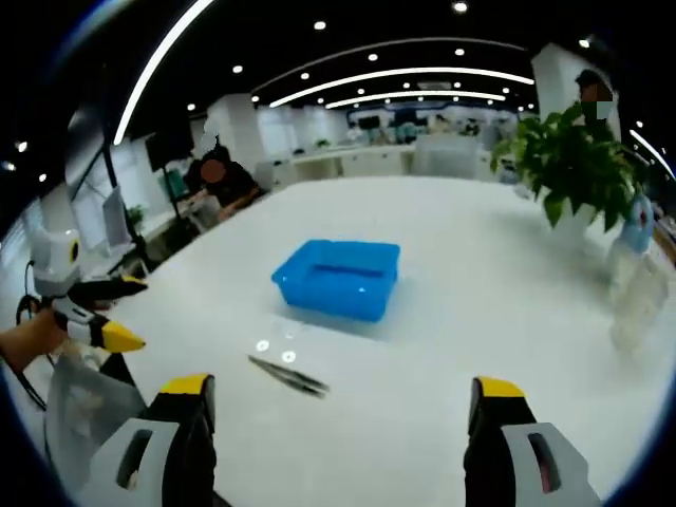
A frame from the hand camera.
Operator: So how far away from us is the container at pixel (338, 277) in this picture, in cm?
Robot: 37.3 centimeters
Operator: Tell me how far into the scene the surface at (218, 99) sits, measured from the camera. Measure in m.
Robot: 2.479 meters
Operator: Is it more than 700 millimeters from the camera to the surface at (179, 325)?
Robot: No
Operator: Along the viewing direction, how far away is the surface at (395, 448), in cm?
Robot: 14.7 centimeters
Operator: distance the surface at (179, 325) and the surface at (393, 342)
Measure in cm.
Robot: 37.0 centimeters
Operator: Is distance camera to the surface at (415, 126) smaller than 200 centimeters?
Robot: No
